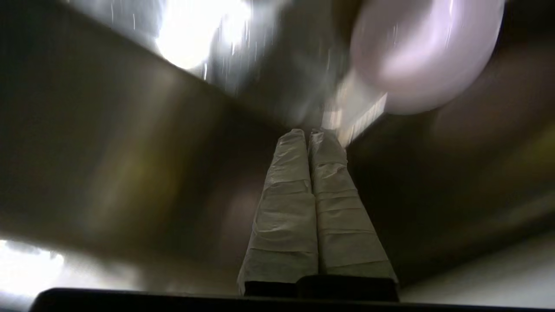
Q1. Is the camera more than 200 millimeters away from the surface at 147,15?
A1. Yes

